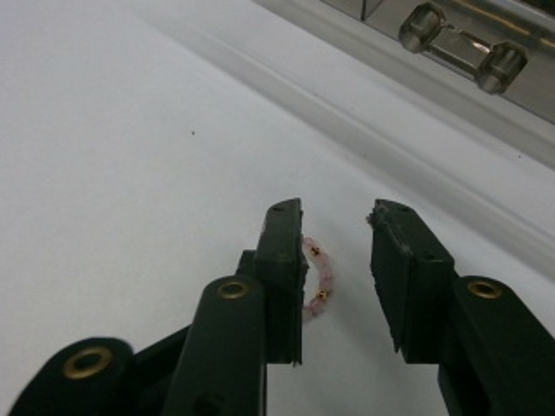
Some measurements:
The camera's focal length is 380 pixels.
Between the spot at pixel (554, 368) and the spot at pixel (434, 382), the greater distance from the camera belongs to the spot at pixel (434, 382).
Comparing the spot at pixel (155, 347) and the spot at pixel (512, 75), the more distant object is the spot at pixel (512, 75).
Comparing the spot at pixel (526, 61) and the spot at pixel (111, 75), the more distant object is the spot at pixel (111, 75).
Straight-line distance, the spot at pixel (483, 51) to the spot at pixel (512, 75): 1.0 cm.
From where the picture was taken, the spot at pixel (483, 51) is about 9.9 cm away.
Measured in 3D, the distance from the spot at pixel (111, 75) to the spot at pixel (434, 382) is 17.4 cm.
